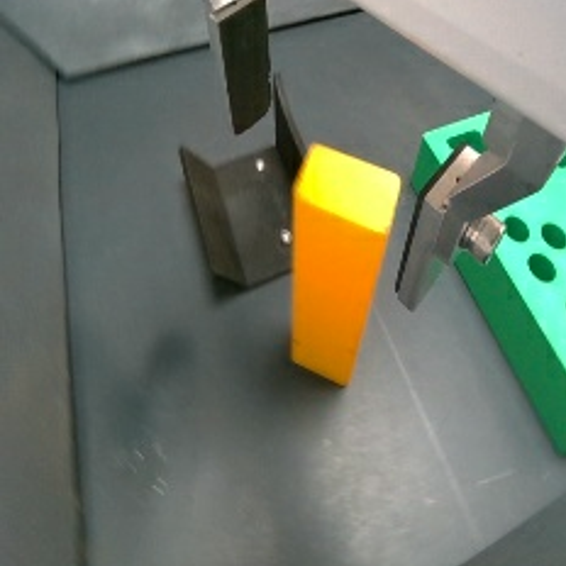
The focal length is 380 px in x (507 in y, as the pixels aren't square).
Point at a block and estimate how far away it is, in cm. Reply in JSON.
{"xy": [337, 254], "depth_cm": 20.7}
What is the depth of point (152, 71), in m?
0.477
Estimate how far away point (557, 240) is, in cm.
32.9
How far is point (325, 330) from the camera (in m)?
0.262
